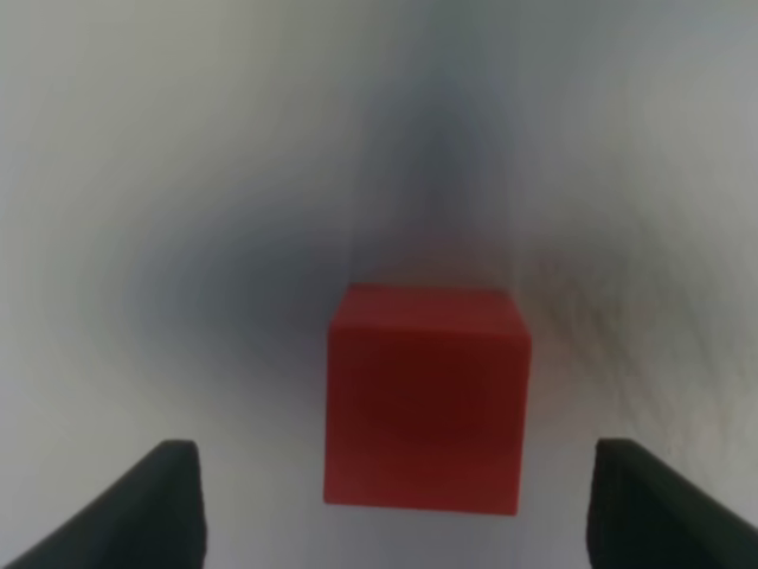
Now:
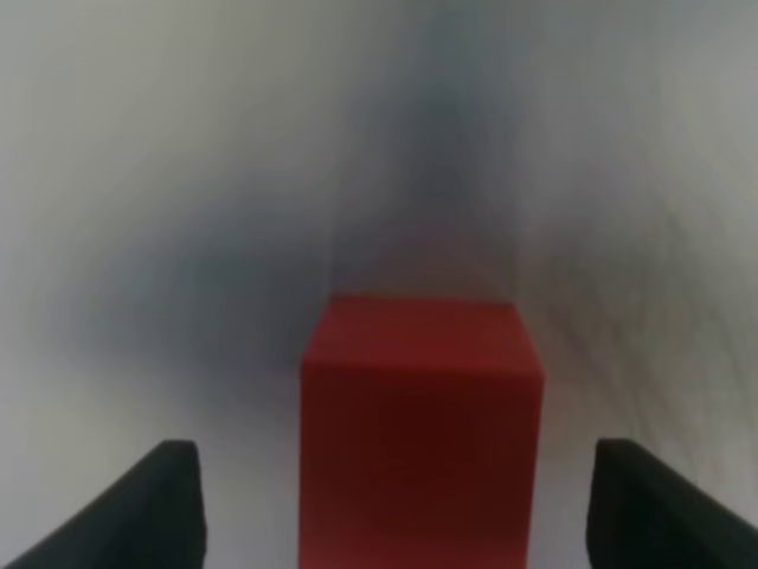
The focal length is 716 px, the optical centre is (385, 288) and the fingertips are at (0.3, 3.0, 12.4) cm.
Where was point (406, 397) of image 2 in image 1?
[417, 358]
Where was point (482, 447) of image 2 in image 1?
[480, 401]
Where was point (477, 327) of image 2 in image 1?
[477, 308]
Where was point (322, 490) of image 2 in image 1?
[345, 437]
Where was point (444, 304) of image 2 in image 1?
[448, 292]
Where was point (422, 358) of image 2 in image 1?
[430, 326]
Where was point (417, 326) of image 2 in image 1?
[425, 306]
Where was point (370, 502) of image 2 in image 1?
[385, 447]
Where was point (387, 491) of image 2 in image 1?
[400, 438]
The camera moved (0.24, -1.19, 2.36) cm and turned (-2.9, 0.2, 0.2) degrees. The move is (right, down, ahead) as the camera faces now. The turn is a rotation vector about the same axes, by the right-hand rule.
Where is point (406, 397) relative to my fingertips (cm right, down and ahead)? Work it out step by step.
Match in image 1: (417, 358)
Lens distortion: small
With the camera's turn undone = (417, 358) rotated by (2.9, -0.2, -0.2) degrees = (415, 321)
Shift in y = 321 - 397 = -76 px
Pixels from centre = 321 - 288 = 33 px
Depth = (focal length * move down - pixels from centre * move ahead) / shift = (716 * (-1.19) - 33 * 2.36) / (-76) = (-852.04 - 77.88) / (-76) = -929.92 / (-76) = 12.2 cm
Right of the camera = (x - centre x) * depth / focal length = (406 - 385) * 12.2 / 716 = 0.4 cm
Down from the camera = (y - centre y) * depth / focal length = (397 - 288) * 12.2 / 716 = 1.9 cm
From the fingertips = (right, down, depth) - fingertips = (0.4, 1.9, 12.2) - (0.3, 3.0, 12.4) = (0.1, -1.1, -0.2) cm
Between the fingers? maybe
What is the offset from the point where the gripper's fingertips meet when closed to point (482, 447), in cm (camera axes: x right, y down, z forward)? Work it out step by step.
Match in image 1: (480, 401)
Lens distortion: small
With the camera's turn undone = (480, 401) rotated by (2.9, -0.2, -0.2) degrees = (477, 364)
Shift in y = 364 - 447 = -83 px
Pixels from centre = 364 - 288 = 76 px
Depth = (focal length * move down - pixels from centre * move ahead) / shift = (716 * (-1.19) - 76 * 2.36) / (-83) = (-852.04 - 179.36) / (-83) = -1031.4 / (-83) = 12.4 cm
Right of the camera = (x - centre x) * depth / focal length = (482 - 385) * 12.4 / 716 = 1.7 cm
Down from the camera = (y - centre y) * depth / focal length = (447 - 288) * 12.4 / 716 = 2.8 cm
From the fingertips = (right, down, depth) - fingertips = (1.7, 2.8, 12.4) - (0.3, 3.0, 12.4) = (1.4, -0.2, 0.0) cm
Between the fingers? yes
